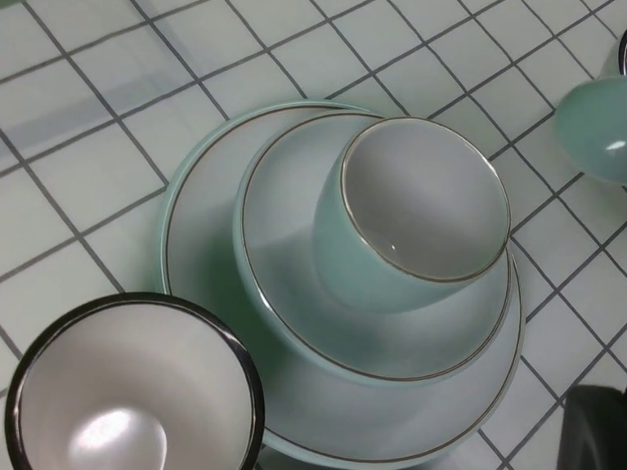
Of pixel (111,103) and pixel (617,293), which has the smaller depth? pixel (111,103)
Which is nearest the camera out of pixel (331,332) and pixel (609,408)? pixel (609,408)
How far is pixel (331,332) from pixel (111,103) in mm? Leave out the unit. 148
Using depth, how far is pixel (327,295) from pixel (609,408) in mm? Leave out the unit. 232
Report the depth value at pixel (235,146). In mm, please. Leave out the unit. 345
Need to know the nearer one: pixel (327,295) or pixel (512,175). pixel (327,295)
